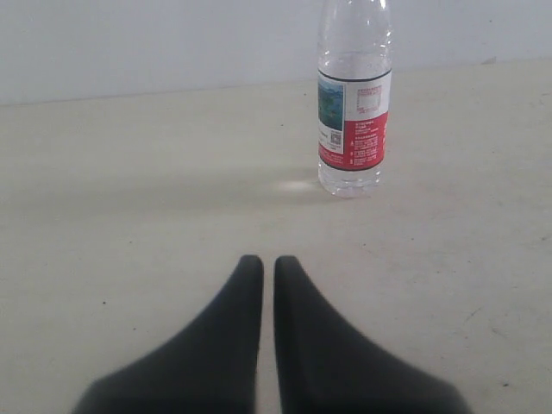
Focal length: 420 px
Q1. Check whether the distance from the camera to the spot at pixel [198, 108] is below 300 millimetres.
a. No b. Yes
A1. a. No

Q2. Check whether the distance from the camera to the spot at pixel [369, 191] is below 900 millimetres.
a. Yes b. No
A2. a. Yes

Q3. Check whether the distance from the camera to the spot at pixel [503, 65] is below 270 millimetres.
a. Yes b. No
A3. b. No

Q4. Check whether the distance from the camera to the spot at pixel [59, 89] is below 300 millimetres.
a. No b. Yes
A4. a. No

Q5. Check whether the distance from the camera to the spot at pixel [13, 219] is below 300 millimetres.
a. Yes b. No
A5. b. No

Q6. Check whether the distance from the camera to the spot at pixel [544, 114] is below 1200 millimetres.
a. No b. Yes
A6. b. Yes

